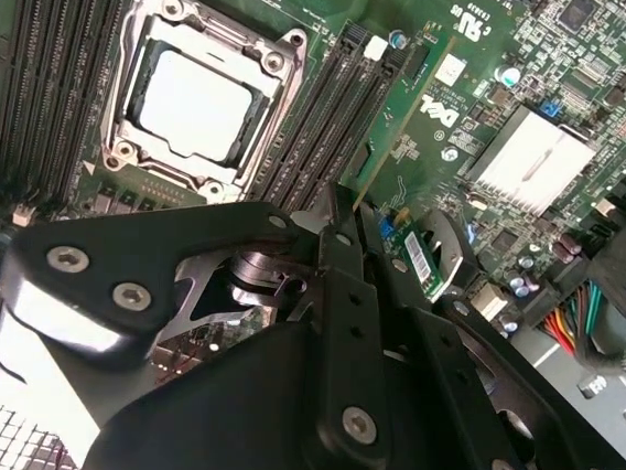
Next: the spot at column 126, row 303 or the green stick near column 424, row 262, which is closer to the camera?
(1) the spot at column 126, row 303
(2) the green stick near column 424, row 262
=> 1
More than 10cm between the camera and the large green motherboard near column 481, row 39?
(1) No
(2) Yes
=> 2
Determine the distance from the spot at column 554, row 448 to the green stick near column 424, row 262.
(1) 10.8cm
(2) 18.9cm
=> 1
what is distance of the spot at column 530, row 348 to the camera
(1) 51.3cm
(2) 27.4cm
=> 2
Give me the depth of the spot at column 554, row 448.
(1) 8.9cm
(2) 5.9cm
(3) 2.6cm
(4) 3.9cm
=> 1
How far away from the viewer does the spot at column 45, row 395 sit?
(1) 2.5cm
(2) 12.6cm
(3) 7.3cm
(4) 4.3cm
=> 3
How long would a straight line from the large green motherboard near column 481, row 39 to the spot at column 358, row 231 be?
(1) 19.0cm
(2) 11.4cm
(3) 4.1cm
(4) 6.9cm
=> 2
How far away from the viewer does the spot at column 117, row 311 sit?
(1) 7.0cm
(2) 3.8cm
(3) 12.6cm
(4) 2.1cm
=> 1
